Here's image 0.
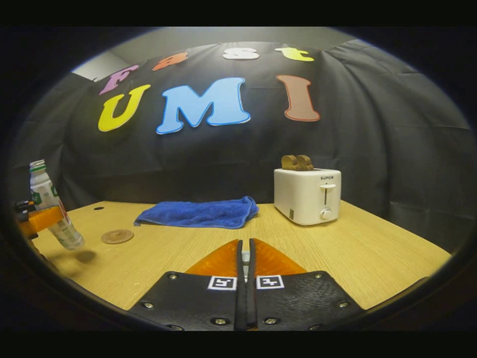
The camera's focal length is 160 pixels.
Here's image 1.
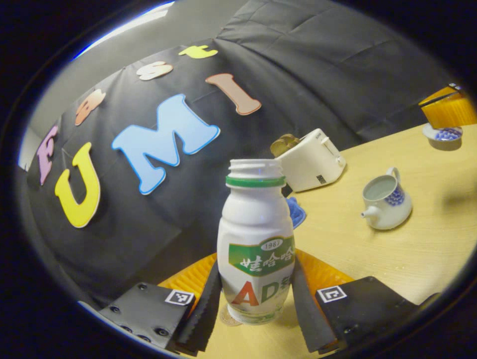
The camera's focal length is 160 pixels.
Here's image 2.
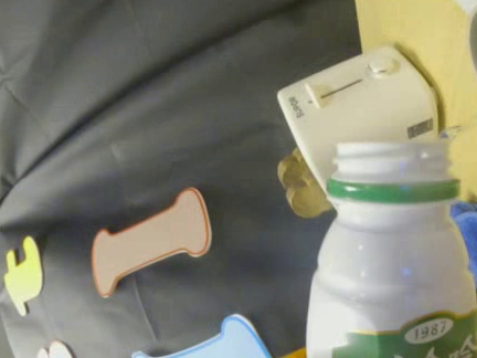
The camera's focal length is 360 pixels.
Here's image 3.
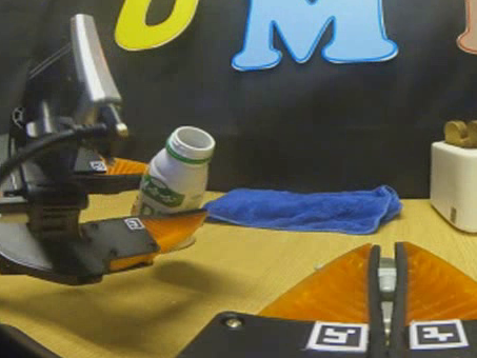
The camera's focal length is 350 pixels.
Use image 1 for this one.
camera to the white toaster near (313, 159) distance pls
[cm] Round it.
41 centimetres
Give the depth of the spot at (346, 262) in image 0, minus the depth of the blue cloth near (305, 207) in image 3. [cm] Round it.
-39 centimetres
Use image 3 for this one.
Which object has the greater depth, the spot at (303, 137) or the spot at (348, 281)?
The spot at (303, 137)
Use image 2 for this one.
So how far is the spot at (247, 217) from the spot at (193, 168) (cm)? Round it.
19 centimetres
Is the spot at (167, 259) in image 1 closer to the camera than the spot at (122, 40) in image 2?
Yep
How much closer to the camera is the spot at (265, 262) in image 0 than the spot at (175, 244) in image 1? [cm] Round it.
36 centimetres
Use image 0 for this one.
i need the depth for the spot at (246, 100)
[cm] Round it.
51 centimetres
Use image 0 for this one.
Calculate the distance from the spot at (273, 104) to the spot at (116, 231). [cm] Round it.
67 centimetres
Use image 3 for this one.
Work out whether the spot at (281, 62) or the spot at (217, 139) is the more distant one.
The spot at (217, 139)
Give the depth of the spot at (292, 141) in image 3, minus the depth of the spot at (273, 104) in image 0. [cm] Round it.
16 centimetres
